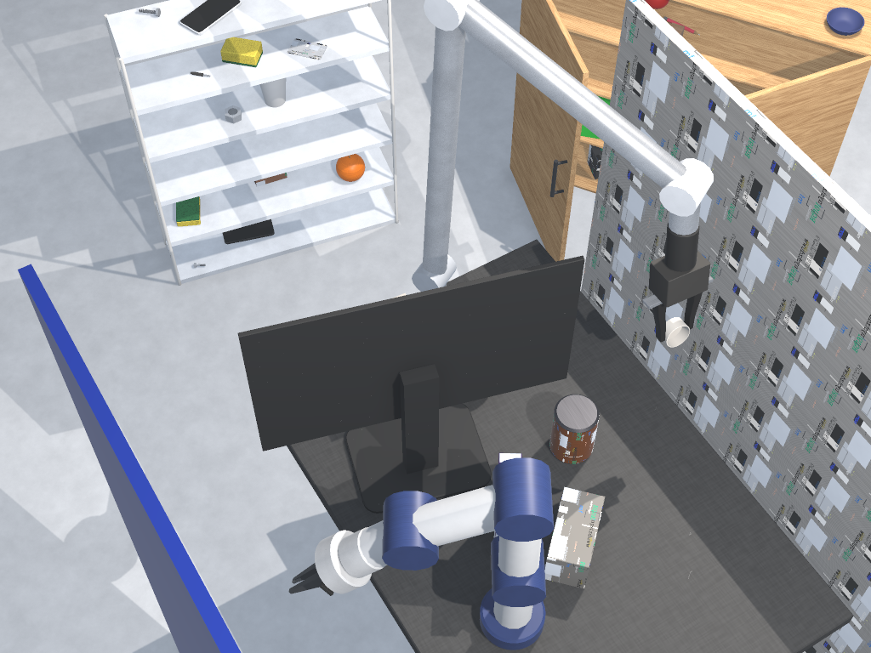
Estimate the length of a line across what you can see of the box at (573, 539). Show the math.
Physical size ≈ 14.6 cm
Edge pixels: (563, 583), (584, 492)
Size in the image = √((584 - 563)² + (583 - 492)²) = 93 px
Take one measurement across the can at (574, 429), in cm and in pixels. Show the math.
Physical size ≈ 7.0 cm
Edge pixels: (552, 426), (595, 432)
Size in the image = √((595 - 552)² + (432 - 426)²) = 43 px
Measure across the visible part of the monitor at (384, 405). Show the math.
Physical size ≈ 50.0 cm
Edge pixels: (259, 434), (568, 364)
Size in the image = √((568 - 259)² + (434 - 364)²) = 317 px
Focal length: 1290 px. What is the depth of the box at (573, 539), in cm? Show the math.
Distance from the camera = focal length · physical size / size in the image = 1290 · 14.6 / 93 = 202.5 cm
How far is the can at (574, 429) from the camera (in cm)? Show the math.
Distance from the camera = focal length · physical size / size in the image = 1290 · 7.0 / 43 = 210.0 cm
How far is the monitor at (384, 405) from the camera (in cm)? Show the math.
Distance from the camera = focal length · physical size / size in the image = 1290 · 50.0 / 317 = 203.5 cm
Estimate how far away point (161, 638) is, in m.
2.96
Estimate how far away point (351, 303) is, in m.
3.51
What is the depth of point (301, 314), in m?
3.49
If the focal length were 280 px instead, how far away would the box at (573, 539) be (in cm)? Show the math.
Distance from the camera = focal length · physical size / size in the image = 280 · 14.6 / 93 = 44.0 cm
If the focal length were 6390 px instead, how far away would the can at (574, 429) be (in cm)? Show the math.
Distance from the camera = focal length · physical size / size in the image = 6390 · 7.0 / 43 = 1040.2 cm
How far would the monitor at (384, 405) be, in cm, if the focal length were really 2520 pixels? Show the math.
Distance from the camera = focal length · physical size / size in the image = 2520 · 50.0 / 317 = 397.5 cm
